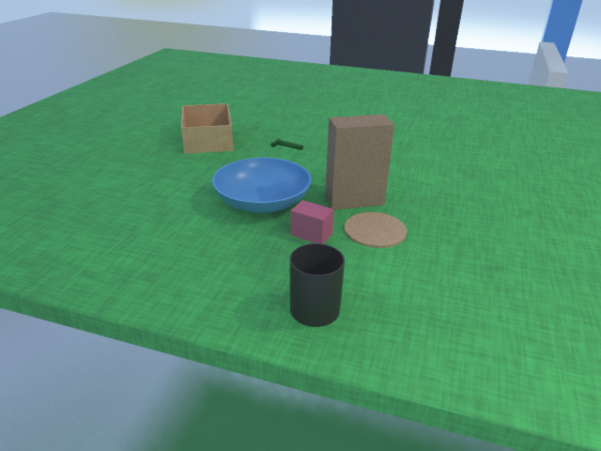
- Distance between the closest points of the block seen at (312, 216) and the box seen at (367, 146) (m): 0.056
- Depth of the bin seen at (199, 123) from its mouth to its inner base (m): 0.046
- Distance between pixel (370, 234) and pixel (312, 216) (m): 0.088
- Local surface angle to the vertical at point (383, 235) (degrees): 90
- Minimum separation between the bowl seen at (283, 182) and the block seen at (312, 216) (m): 0.016
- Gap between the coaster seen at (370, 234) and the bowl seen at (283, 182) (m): 0.071
